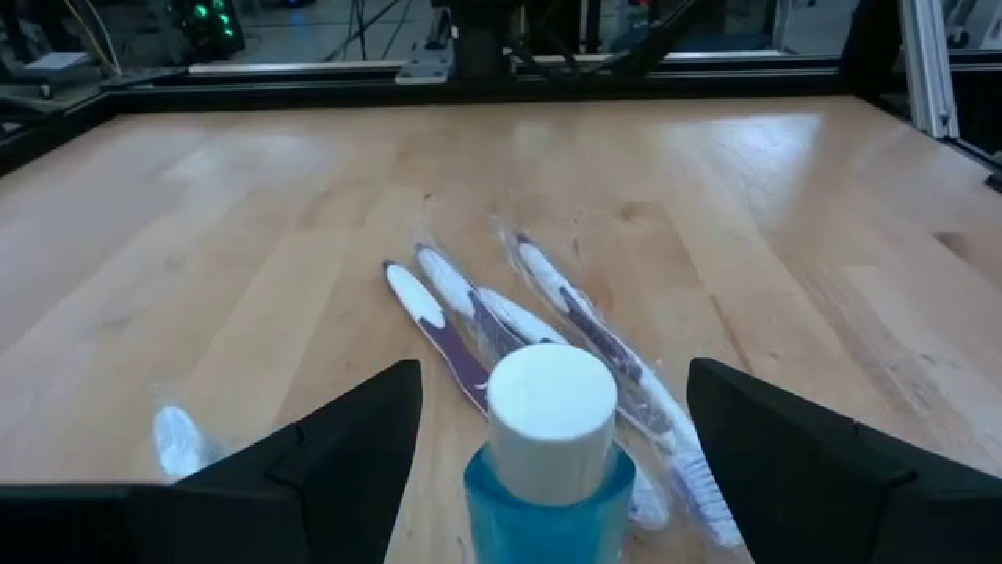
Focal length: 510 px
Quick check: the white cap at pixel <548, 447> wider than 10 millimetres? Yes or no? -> yes
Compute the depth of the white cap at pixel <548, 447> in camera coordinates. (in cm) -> The depth is 8.2 centimetres.
